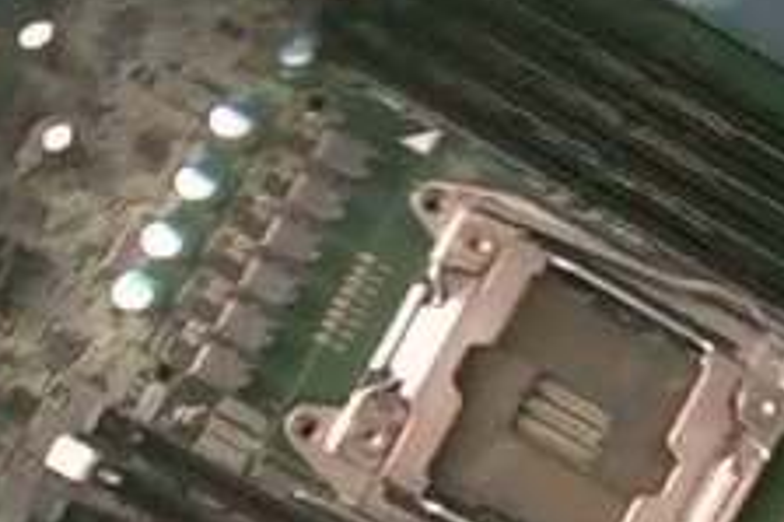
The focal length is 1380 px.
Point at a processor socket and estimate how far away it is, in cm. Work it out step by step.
Pixel: (568, 418)
Endpoints: (395, 322), (741, 506)
Span in pixels = sqrt((741 - 395)**2 + (506 - 322)**2) = 392 px
Actual span ~ 8.4 cm
Depth = focal length * actual span / span in pixels = 1380 * 8.4 / 392 = 29.6 cm
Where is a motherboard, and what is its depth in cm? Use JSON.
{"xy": [435, 446], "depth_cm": 29.1}
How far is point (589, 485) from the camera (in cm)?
29.8
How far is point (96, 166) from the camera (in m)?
0.30
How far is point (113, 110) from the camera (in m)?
0.30
